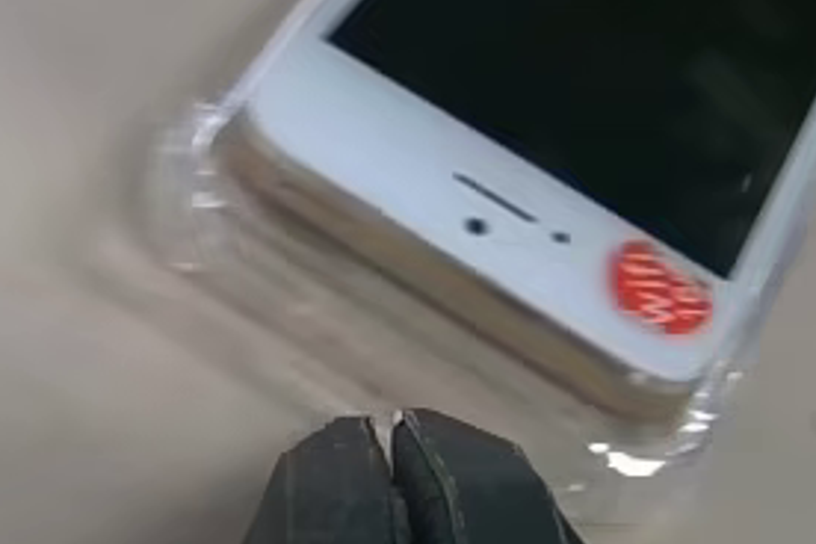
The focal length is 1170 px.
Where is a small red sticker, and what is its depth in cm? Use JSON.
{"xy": [660, 285], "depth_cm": 11.4}
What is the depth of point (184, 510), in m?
0.104
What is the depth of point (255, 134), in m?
0.112
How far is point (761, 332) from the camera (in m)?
0.126
